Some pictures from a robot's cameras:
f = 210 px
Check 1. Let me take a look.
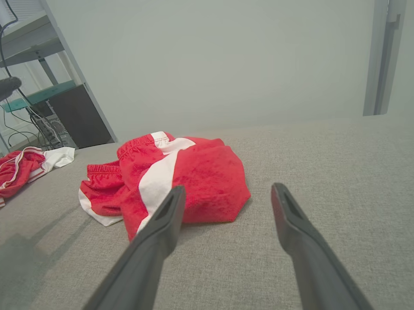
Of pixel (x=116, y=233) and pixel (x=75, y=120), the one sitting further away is pixel (x=75, y=120).
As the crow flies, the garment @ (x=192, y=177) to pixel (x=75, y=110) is one hundred sixty-seven centimetres.
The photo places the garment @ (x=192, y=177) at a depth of twenty-one centimetres.
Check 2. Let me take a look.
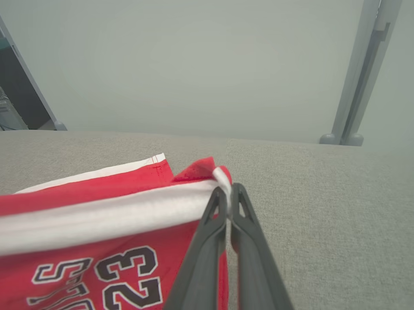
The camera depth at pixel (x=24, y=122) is one hundred thirty-five centimetres.
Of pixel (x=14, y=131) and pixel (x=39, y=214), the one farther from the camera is pixel (x=14, y=131).
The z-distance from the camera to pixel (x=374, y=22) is forty-one centimetres.
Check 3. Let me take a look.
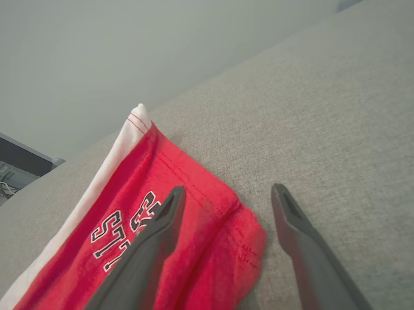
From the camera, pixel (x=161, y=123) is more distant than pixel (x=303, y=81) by eight centimetres.
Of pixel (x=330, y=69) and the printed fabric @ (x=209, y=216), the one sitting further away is pixel (x=330, y=69).
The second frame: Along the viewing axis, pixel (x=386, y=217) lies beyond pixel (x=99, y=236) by six centimetres.
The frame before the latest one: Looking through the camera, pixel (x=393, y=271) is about fourteen centimetres away.
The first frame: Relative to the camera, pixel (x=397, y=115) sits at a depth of thirty-three centimetres.
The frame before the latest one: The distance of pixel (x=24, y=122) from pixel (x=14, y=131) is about one hundred eight centimetres.
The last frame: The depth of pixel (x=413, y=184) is eight centimetres.
